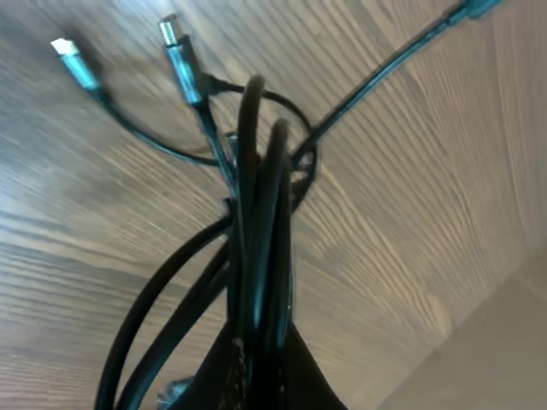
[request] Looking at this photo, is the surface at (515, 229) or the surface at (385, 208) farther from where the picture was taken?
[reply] The surface at (515, 229) is more distant.
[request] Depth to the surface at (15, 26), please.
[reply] About 18.7cm from the camera.
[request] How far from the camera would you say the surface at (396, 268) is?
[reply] It's 51.9cm away.
